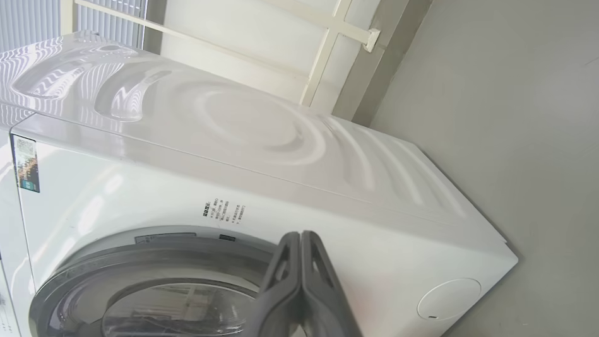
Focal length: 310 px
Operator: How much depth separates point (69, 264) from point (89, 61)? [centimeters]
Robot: I'd say 22.2 cm.
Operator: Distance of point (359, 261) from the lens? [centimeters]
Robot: About 43.0 cm.
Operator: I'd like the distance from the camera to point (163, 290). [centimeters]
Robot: Depth: 42.3 cm.
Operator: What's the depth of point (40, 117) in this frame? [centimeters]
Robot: Roughly 35.3 cm.
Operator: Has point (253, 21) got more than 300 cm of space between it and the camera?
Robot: No
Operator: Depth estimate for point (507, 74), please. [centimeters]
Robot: Roughly 65.0 cm from the viewpoint.
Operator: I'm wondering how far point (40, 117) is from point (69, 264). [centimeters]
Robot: About 17.5 cm apart.
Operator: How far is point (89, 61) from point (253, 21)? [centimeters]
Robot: About 78.0 cm apart.
